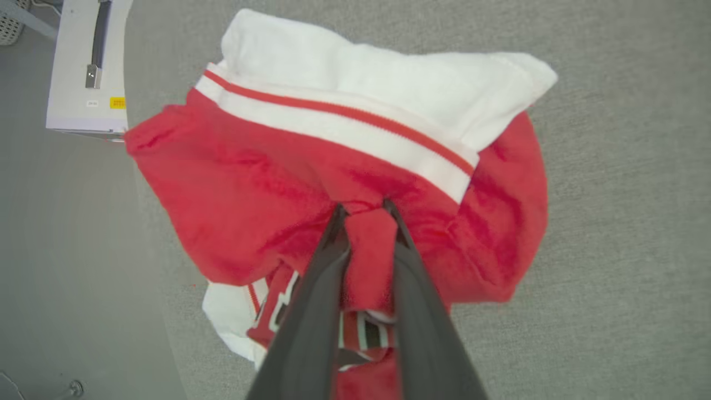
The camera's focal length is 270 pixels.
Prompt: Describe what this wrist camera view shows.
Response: A crumpled red and white cloth item with striped bands lies on a grey textured surface. Two dark gripper fingers reach in from the bottom and appear to be pinching part of the red fabric. A white box-shaped object sits in the upper left corner, beyond the edge of the surface.

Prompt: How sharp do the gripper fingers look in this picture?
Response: Blurry, especially toward the bottom

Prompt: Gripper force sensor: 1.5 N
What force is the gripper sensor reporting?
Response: 1.5 N

Prompt: What's the spatial distance between the white box at (89, 66) and the spot at (96, 246)? Round it.
Response: approx. 45 cm

Prompt: i need the depth for the spot at (639, 15)
Round it.
Response: approx. 14 cm

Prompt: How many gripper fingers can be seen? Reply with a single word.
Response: Two

